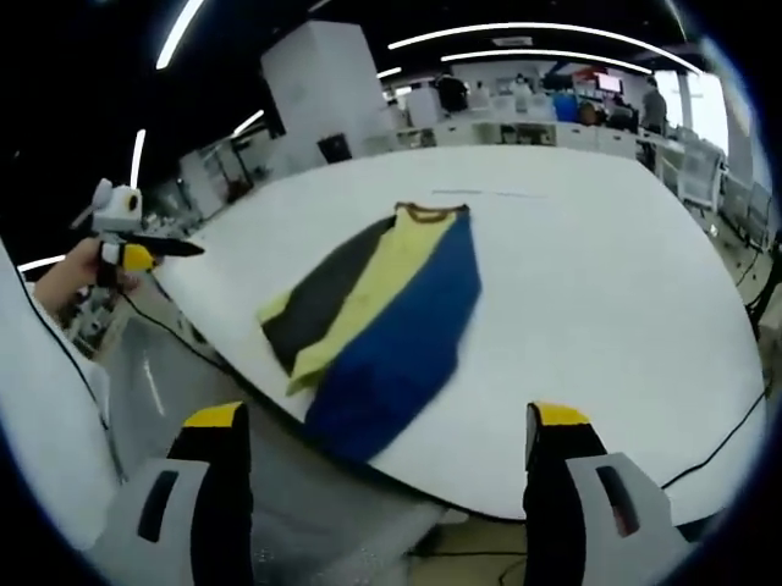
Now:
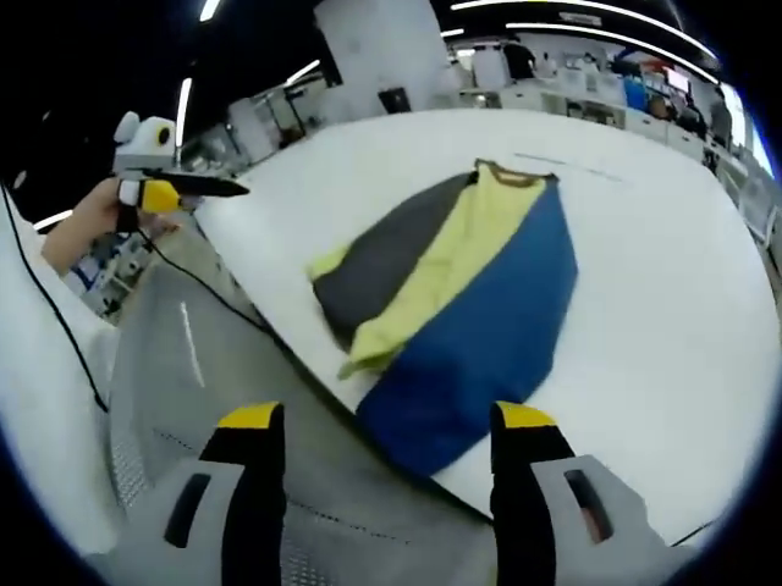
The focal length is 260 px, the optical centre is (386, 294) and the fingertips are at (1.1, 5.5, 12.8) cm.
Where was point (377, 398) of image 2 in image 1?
[319, 407]
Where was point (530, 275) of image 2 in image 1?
[434, 296]
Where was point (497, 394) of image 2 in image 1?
[411, 392]
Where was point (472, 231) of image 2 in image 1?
[388, 268]
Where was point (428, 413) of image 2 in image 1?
[357, 411]
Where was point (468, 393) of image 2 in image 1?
[389, 393]
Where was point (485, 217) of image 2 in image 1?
[400, 254]
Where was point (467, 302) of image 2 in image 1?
[380, 324]
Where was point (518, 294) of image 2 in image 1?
[423, 313]
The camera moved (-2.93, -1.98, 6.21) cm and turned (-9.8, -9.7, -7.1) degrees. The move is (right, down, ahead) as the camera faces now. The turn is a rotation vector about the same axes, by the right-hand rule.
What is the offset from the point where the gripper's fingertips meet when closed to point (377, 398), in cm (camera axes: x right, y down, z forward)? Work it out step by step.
Same point in image 1: (319, 407)
Lens distortion: too large to triangulate
Estimated depth ≈ 19.1 cm
Right of the camera ≈ -0.7 cm
Down from the camera ≈ 8.1 cm
From the fingertips = (right, down, depth) − fingertips = (-0.7, 8.1, 19.1) − (1.1, 5.5, 12.8) = (-1.8, 2.6, 6.3) cm
Is that point where the fingertips would close? no
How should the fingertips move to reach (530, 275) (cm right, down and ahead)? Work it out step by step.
Same point in image 1: (434, 296)
Lens distortion: too large to triangulate
Estimated depth ≈ 21.9 cm
Right of the camera ≈ 13.6 cm
Down from the camera ≈ -1.8 cm
From the fingertips = (right, down, depth) − fingertips = (13.6, -1.8, 21.9) − (1.1, 5.5, 12.8) = (12.5, -7.3, 9.1) cm
Is that point where the fingertips would close? no
